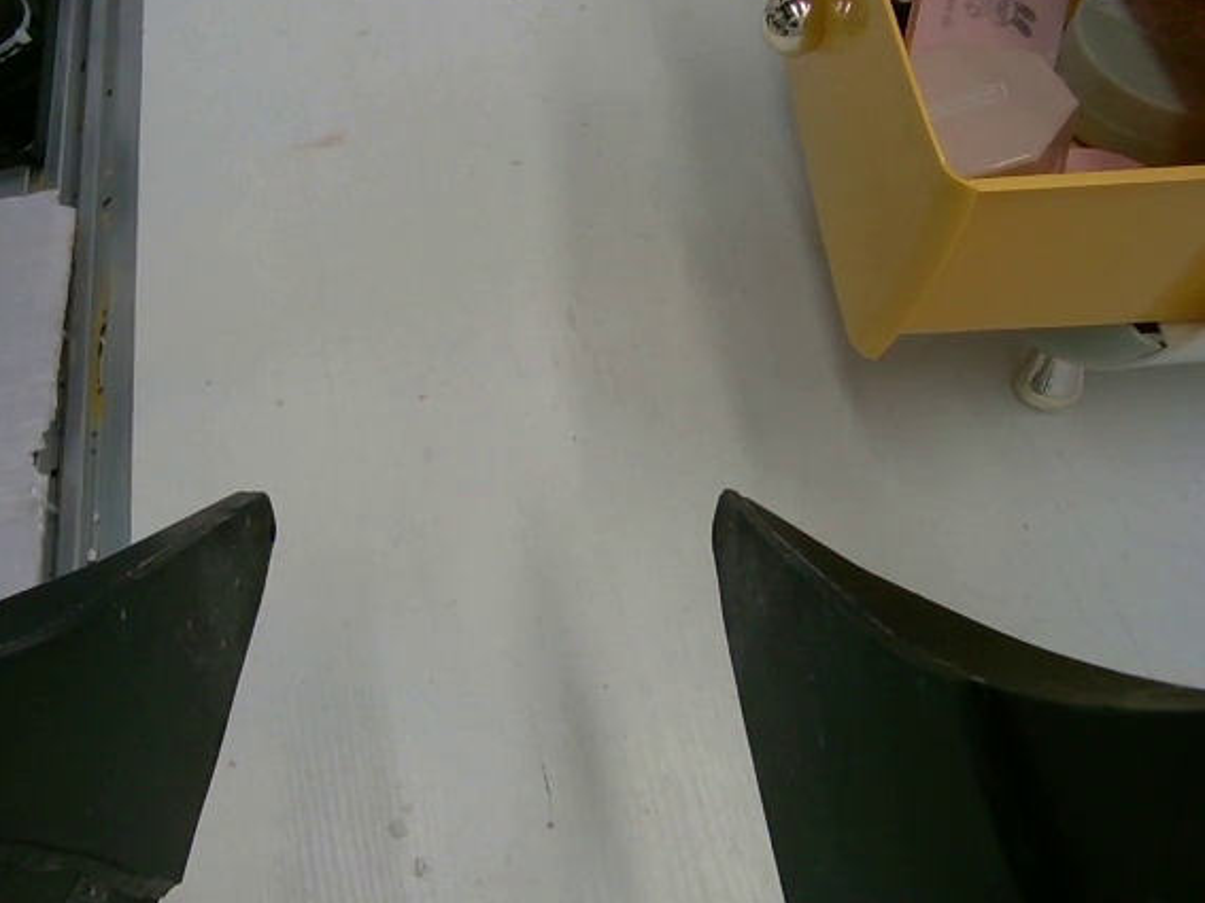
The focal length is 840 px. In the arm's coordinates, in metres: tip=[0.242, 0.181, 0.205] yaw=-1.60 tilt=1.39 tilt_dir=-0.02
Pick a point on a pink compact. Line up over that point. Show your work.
Pink compact: pixel (993, 9)
Spot straight below the gripper: (526, 709)
Gap right in the picture ≈ 0.170 m
Gap up in the picture ≈ 0.214 m
Picture right, in the arm's axes = (cos(yaw), sin(yaw)) = (cos(-1.60), sin(-1.60)) = (-0.029, -1.000)
Picture up, in the arm's axes = (-sin(yaw), cos(yaw)) = (1.000, -0.029)
Move = gap right × picture right + gap up × picture up = 0.170 × (-0.029, -1.000) + 0.214 × (1.000, -0.029) = (0.209, -0.176) m
New position = tip + move = (0.242, 0.181) + (0.209, -0.176) = (0.451, 0.005) m
Length of the move = √(0.209² + (-0.176)²) = 0.273 m
Already lined up (within 0.02 m)? 0.273 ≥ 0.02, so no
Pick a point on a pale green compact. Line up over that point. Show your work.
Pale green compact: pixel (1131, 30)
Spot straight below the gripper: (526, 709)
Gap right in the picture ≈ 0.207 m
Gap up in the picture ≈ 0.192 m
Picture right, in the arm's axes = (cos(yaw), sin(yaw)) = (cos(-1.60), sin(-1.60)) = (-0.029, -1.000)
Picture up, in the arm's axes = (-sin(yaw), cos(yaw)) = (1.000, -0.029)
Move = gap right × picture right + gap up × picture up = 0.207 × (-0.029, -1.000) + 0.192 × (1.000, -0.029) = (0.186, -0.213) m
New position = tip + move = (0.242, 0.181) + (0.186, -0.213) = (0.428, -0.032) m
Length of the move = √(0.186² + (-0.213)²) = 0.283 m
Already lined up (within 0.02 m)? 0.283 ≥ 0.02, so no
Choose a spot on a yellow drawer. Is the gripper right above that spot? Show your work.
Yellow drawer: pixel (929, 222)
Spot straight below the gripper: (526, 709)
Gap right in the picture ≈ 0.107 m
Gap up in the picture ≈ 0.089 m
Picture right, in the arm's axes = (cos(yaw), sin(yaw)) = (cos(-1.60), sin(-1.60)) = (-0.029, -1.000)
Picture up, in the arm's axes = (-sin(yaw), cos(yaw)) = (1.000, -0.029)
Move = gap right × picture right + gap up × picture up = 0.107 × (-0.029, -1.000) + 0.089 × (1.000, -0.029) = (0.086, -0.110) m
New position = tip + move = (0.242, 0.181) + (0.086, -0.110) = (0.328, 0.071) m
Length of the move = √(0.086² + (-0.110)²) = 0.140 m
Lined up (within 0.02 m)? 0.140 ≥ 0.02, so no
